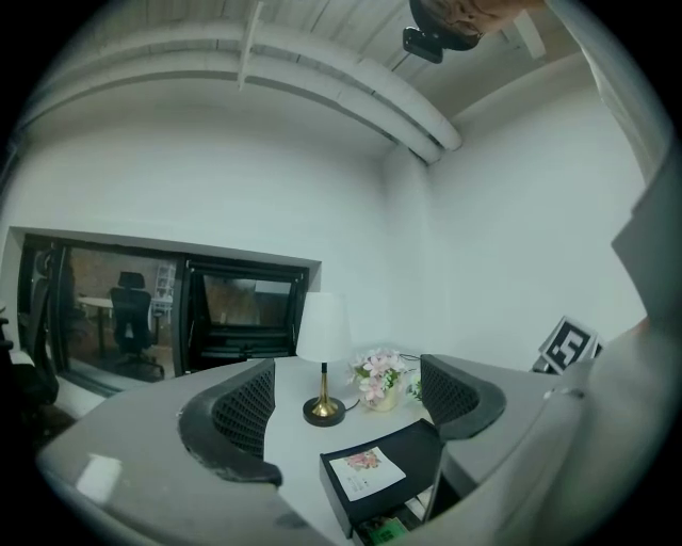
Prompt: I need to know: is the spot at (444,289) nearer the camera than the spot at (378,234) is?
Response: yes

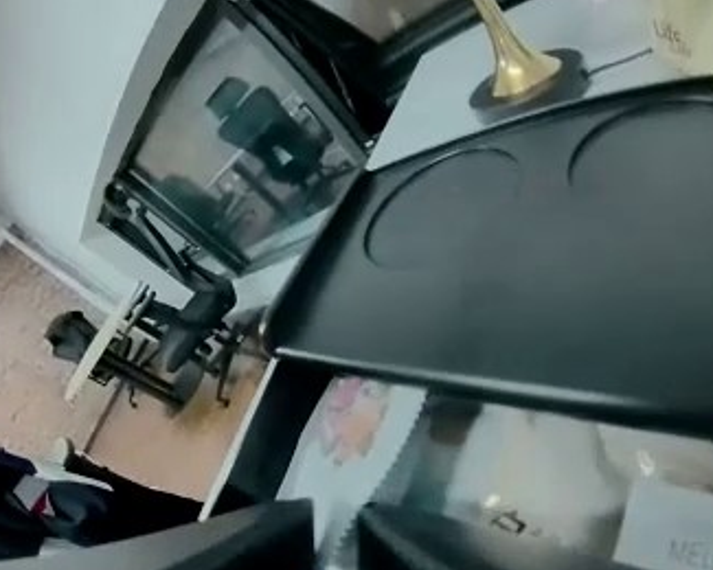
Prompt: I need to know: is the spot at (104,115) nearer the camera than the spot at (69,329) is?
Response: yes

